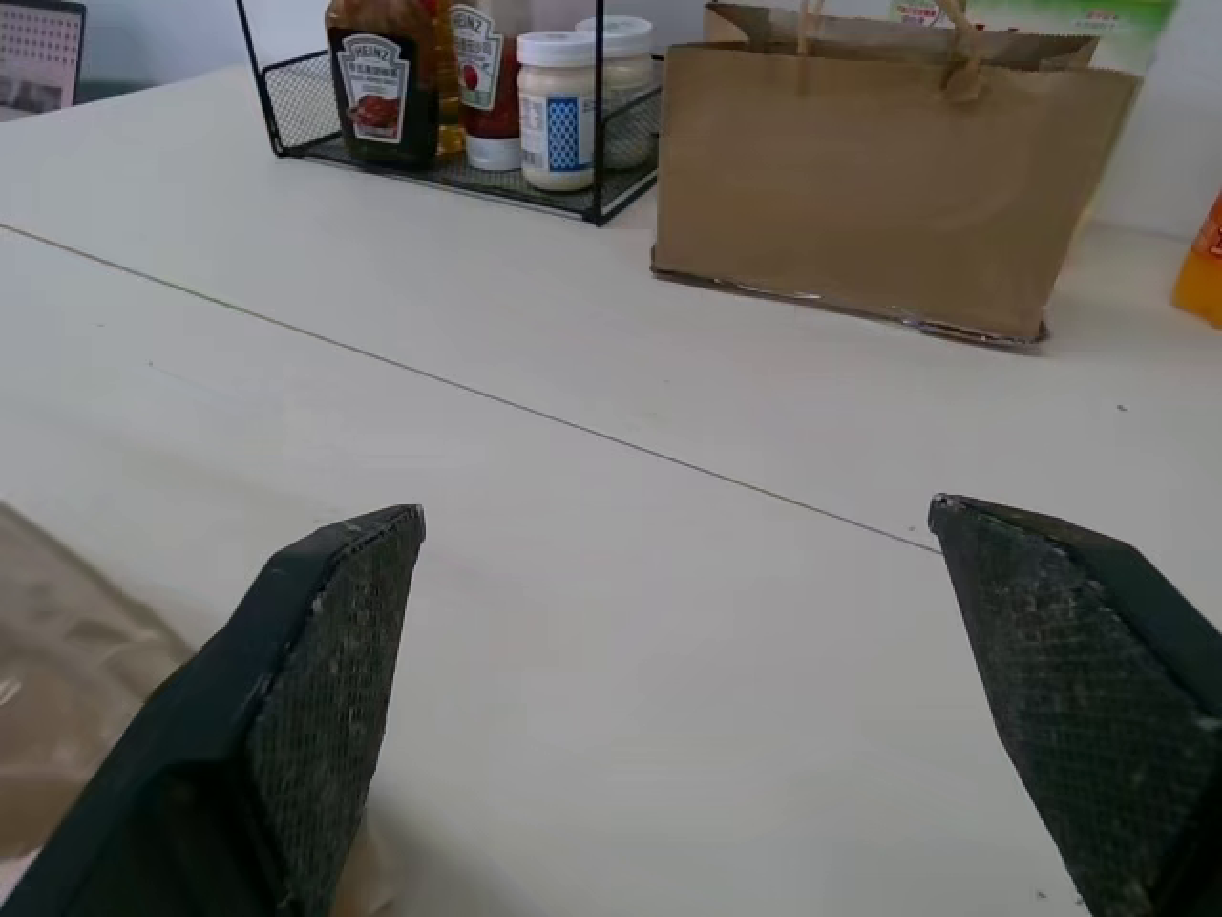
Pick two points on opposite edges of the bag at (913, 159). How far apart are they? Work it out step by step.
Actual size ≈ 21.5 cm
Opposite edges: (665, 109), (1091, 195)
Size in pixels = sqrt((1091 - 665)^2 + (195 - 109)^2) = 435 px
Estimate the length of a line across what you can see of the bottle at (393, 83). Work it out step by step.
Actual size ≈ 7.5 cm
Opposite edges: (335, 85), (436, 82)
Size in pixels = sqrt((436 - 335)^2 + (85 - 82)^2) = 101 px
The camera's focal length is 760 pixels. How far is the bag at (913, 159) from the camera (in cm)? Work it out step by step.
Depth = focal length * actual size / size in pixels = 760 * 21.5 / 435 = 37.6 cm
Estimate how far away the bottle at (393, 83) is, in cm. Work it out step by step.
Depth = focal length * actual size / size in pixels = 760 * 7.5 / 101 = 56.4 cm
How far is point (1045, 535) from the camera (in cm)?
7.9
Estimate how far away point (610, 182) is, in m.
0.553
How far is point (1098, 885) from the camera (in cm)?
6.8
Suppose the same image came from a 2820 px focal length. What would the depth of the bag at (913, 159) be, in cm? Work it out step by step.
Depth = focal length * actual size / size in pixels = 2820 * 21.5 / 435 = 139.4 cm
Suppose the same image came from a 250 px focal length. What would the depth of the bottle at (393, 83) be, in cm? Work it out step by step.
Depth = focal length * actual size / size in pixels = 250 * 7.5 / 101 = 18.6 cm
